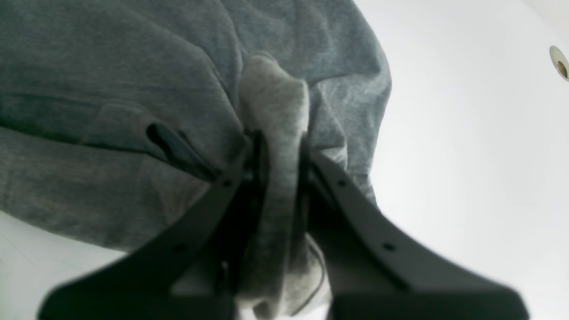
Q1. How far does the T-shirt at (111,88) lie from the point of view of this shot?
1: 437 mm
2: 200 mm
3: 2085 mm
4: 954 mm
A1. 2: 200 mm

Q2. which one closer to camera, the spot at (38,147) or the spot at (89,25)?
1: the spot at (89,25)
2: the spot at (38,147)
A2. 2: the spot at (38,147)

Q3. Distance of the spot at (61,60) from the lens?
1: 283 mm
2: 190 mm
A3. 2: 190 mm

Q4. How far into the scene is the spot at (358,140), counting from the camera?
1: 258 mm
2: 154 mm
3: 92 mm
A4. 1: 258 mm

